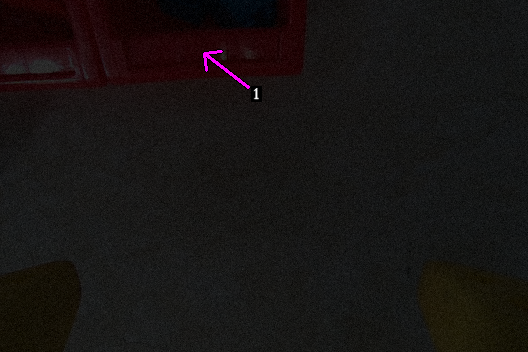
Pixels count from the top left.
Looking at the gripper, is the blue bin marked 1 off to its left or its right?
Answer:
left
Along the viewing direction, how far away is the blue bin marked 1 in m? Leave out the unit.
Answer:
0.205
